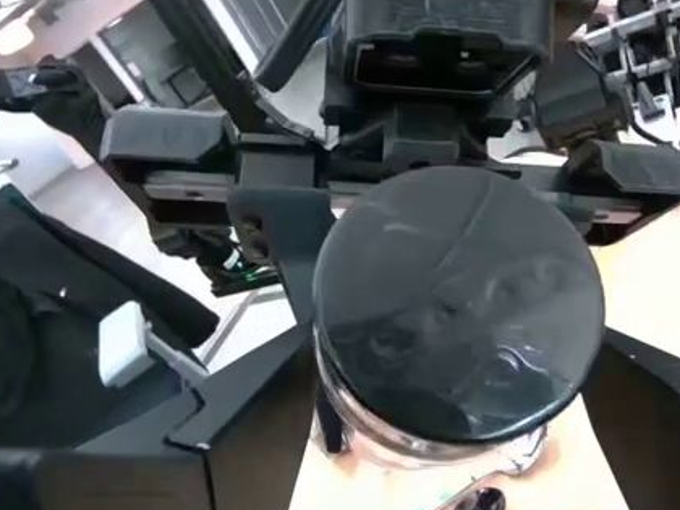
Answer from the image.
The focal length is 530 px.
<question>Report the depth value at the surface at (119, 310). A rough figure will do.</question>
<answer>Around 1.26 m.</answer>
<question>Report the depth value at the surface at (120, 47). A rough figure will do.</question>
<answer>Around 4.07 m.</answer>
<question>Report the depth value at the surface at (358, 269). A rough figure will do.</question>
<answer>Around 0.08 m.</answer>
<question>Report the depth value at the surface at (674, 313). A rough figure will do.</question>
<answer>Around 0.41 m.</answer>
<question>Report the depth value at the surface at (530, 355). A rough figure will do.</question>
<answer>Around 0.07 m.</answer>
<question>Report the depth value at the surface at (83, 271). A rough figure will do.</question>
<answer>Around 1.32 m.</answer>
